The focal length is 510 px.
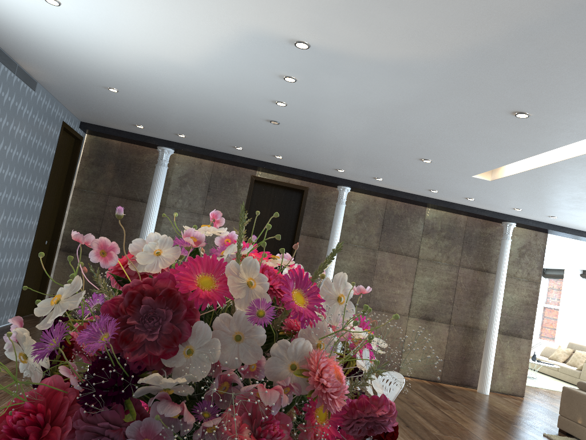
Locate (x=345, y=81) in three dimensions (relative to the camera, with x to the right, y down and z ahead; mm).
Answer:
(435, -1135, 4166)

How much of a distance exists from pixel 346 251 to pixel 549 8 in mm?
6152

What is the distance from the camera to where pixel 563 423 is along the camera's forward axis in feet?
21.4

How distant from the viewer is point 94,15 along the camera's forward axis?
384 centimetres

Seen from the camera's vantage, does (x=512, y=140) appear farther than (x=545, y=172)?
No

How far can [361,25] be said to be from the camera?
10.5 ft

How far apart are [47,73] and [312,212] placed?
14.7 feet

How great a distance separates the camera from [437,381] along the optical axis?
861 centimetres

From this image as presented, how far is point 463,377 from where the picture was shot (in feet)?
28.5

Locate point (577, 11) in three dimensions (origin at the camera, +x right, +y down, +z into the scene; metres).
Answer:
(1.48, -1.08, 2.64)

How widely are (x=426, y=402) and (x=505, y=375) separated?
8.85 ft

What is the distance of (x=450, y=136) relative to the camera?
505 cm

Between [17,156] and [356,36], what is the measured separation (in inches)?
174

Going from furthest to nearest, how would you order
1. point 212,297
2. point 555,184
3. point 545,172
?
point 555,184 → point 545,172 → point 212,297

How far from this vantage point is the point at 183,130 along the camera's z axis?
7.02m

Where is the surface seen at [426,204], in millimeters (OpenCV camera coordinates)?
(2243, -255, 8518)

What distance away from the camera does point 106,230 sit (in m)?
8.09

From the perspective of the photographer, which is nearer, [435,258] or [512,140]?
[512,140]

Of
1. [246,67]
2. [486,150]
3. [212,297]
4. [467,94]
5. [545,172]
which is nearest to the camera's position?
[212,297]

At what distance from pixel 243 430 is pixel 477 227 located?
900 centimetres

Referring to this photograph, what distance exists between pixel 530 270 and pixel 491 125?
537 cm

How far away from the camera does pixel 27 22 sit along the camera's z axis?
4223 millimetres

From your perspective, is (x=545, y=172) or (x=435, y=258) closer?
(x=545, y=172)
